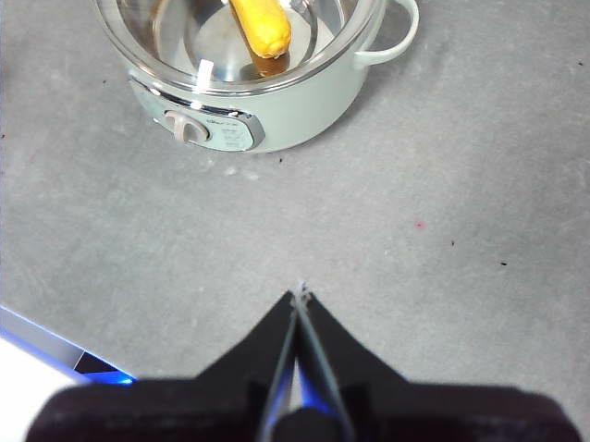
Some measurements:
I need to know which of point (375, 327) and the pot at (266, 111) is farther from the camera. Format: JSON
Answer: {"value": "point (375, 327)"}
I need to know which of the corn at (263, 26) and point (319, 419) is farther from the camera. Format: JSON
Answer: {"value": "corn at (263, 26)"}
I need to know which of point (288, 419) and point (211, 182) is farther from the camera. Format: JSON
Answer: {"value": "point (211, 182)"}
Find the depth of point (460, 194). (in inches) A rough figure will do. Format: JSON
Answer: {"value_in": 17}
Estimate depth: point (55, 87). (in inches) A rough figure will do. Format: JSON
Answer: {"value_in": 18}
